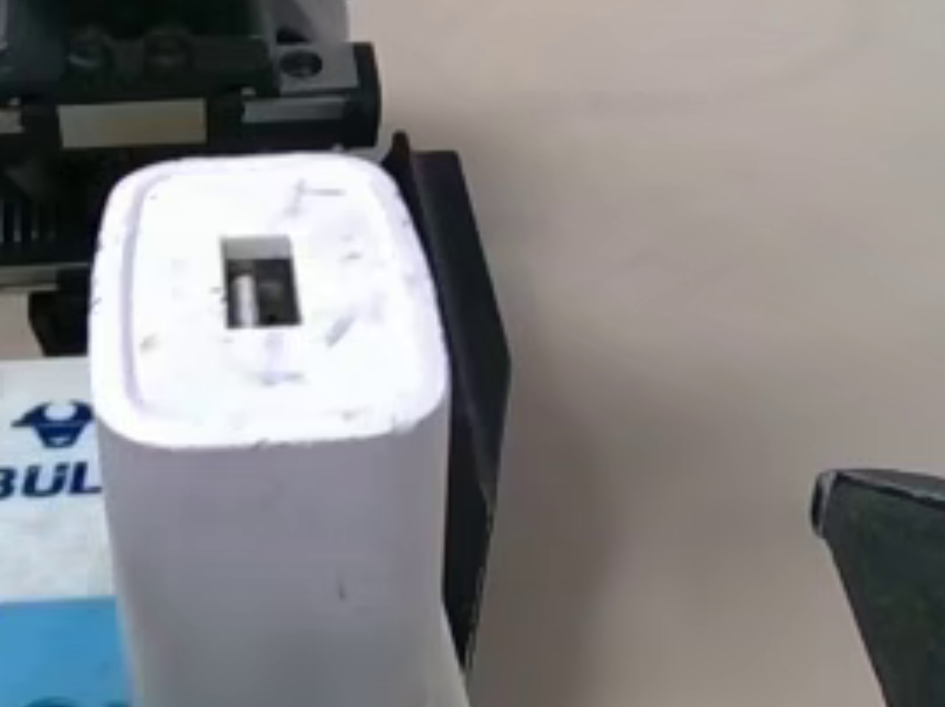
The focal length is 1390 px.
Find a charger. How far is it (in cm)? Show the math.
Pixel: (267, 526)
Edge pixels: (110, 541), (442, 525)
Size in the image = sqrt((442 - 110)^2 + (541 - 525)^2) = 332 px
Actual size: about 2.3 cm
Distance from the camera = focal length * actual size / size in the image = 1390 * 2.3 / 332 = 9.6 cm
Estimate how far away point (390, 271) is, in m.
0.104
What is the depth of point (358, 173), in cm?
11.7
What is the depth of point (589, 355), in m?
0.231
